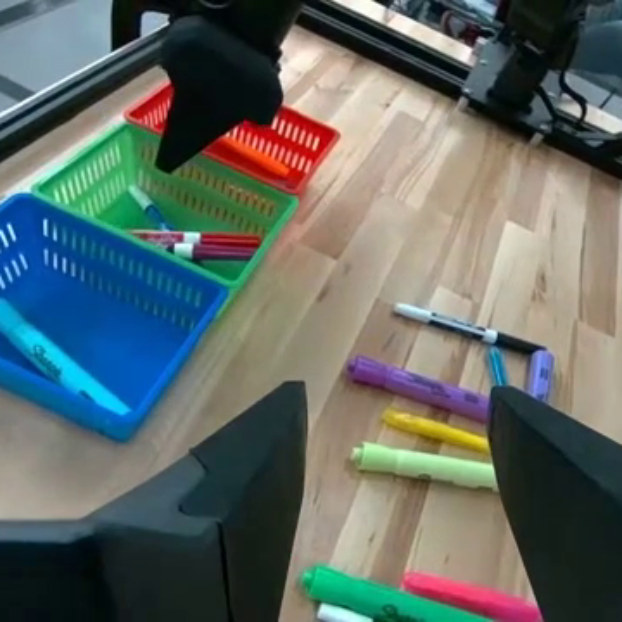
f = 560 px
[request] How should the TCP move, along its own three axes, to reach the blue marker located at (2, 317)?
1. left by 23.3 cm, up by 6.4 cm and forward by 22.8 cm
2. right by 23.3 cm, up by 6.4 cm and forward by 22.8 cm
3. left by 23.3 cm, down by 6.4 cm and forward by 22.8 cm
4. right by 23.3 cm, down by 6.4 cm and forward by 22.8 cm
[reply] 3. left by 23.3 cm, down by 6.4 cm and forward by 22.8 cm
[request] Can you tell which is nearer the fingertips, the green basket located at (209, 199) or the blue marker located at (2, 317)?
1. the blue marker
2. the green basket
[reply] 1. the blue marker
